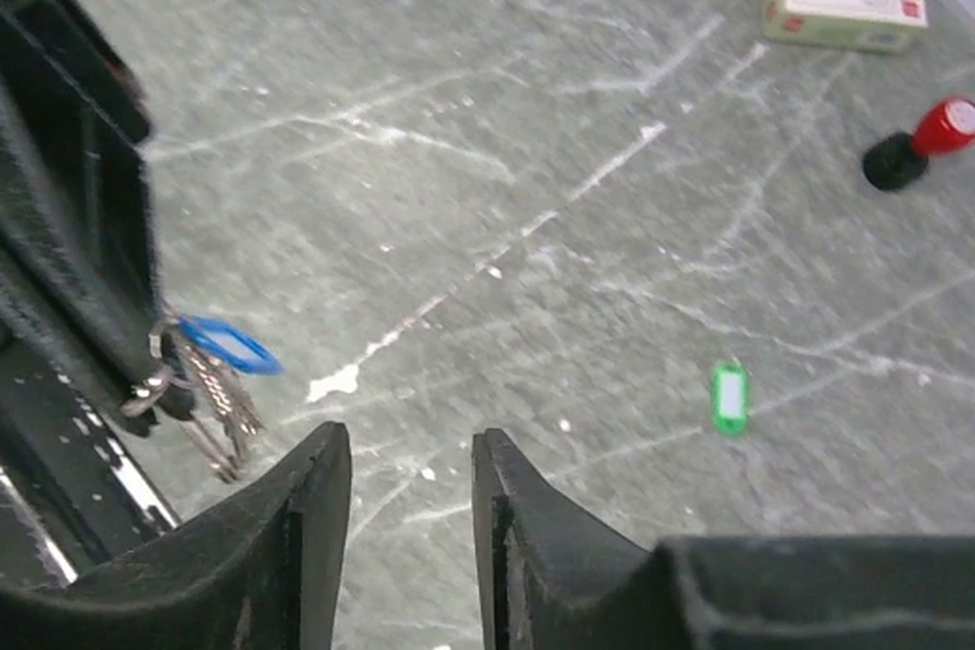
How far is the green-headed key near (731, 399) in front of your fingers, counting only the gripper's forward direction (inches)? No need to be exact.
~8 in
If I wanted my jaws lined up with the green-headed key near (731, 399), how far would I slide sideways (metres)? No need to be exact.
right by 0.20 m
